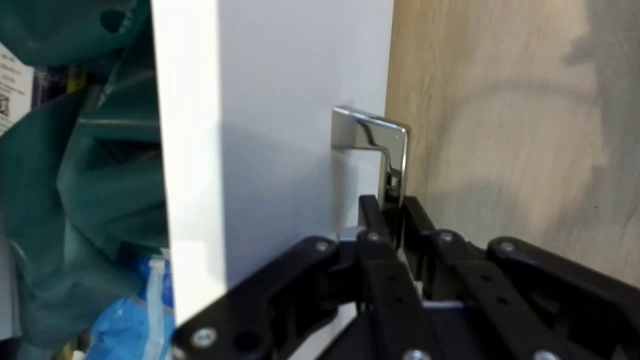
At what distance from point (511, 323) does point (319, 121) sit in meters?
0.095

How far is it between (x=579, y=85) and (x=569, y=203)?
24.9 cm

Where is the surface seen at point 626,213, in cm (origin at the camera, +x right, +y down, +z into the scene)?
(63.4, 6.8, 76.8)

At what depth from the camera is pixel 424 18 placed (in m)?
0.845

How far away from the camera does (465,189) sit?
883mm

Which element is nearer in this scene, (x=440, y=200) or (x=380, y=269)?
(x=380, y=269)

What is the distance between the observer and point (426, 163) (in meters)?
0.911

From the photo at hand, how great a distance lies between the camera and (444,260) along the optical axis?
11.3 centimetres

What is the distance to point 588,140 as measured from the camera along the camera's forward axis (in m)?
0.763

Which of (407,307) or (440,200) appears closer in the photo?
(407,307)

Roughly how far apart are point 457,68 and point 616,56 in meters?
0.290

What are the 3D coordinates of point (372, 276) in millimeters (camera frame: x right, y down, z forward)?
(13, 26, 98)

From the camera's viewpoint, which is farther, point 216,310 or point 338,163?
point 338,163

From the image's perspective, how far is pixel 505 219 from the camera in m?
0.860

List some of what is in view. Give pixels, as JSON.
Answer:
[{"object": "blue packet", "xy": [125, 325]}]

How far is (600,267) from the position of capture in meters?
0.809

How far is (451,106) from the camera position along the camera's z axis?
85.8 cm

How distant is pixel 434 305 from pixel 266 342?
0.045m
